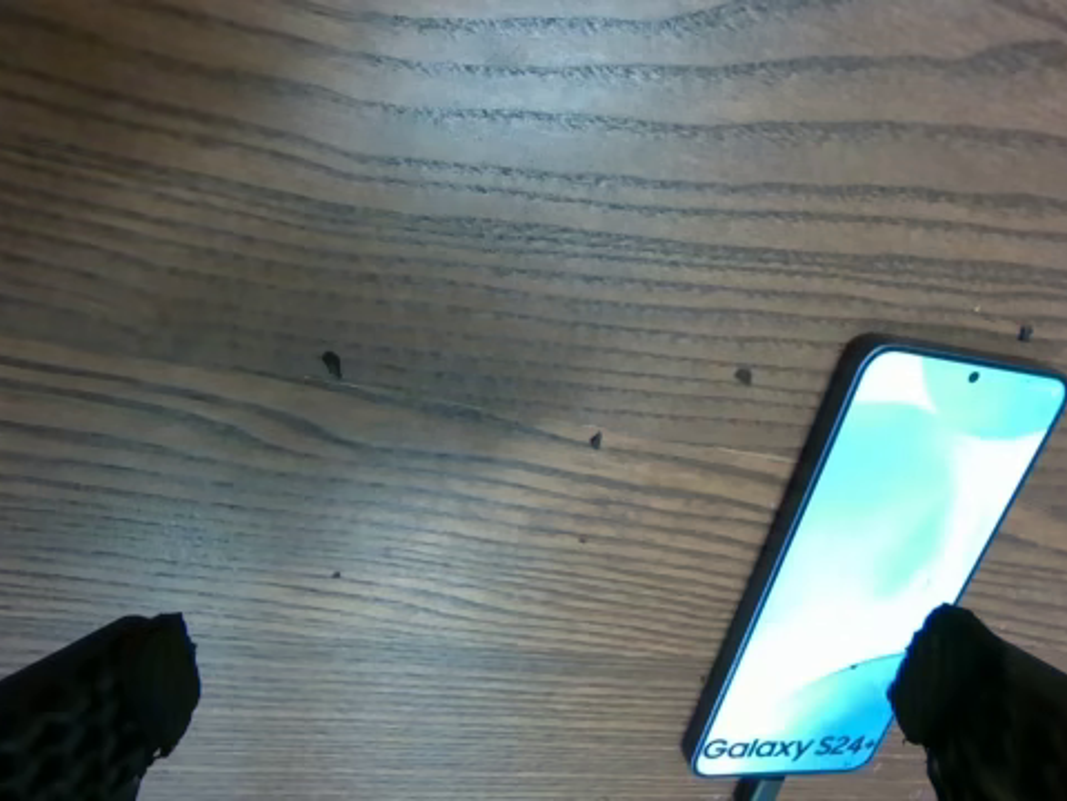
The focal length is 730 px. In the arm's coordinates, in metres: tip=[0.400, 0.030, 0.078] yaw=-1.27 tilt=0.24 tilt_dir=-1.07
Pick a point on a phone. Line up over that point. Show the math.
Phone: pixel (941, 414)
Going straight down, the gripper lands at: (431, 403)
Offset right in the picture ≈ 0.140 m
Offset up in the picture ≈ -0.013 m
Picture right, in the arm's axes = (cos(yaw), sin(yaw)) = (cos(-1.27), sin(-1.27)) = (0.296, -0.955)
Picture up, in the arm's axes = (-sin(yaw), cos(yaw)) = (0.955, 0.296)
Move = offset right · picture right + offset up · picture up = 0.140 · (0.296, -0.955) + (-0.013) · (0.955, 0.296) = (0.029, -0.138) m
Target = tip + move = (0.400, 0.030) + (0.029, -0.138) = (0.429, -0.108) m
Length of the move = √(0.029² + (-0.138)²) = 0.141 m
Lined up before moving (within 0.02 m)? 0.141 ≥ 0.02, so no
